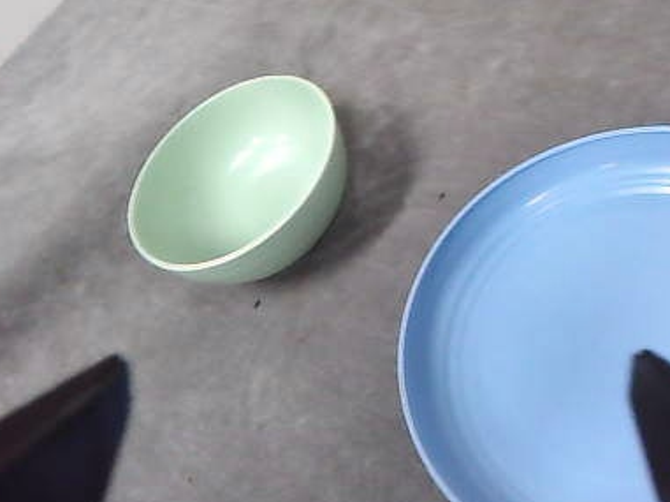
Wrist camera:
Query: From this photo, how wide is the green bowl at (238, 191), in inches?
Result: Maybe 5.3 inches.
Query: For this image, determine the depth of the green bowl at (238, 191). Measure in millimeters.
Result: Depth: 515 millimeters.
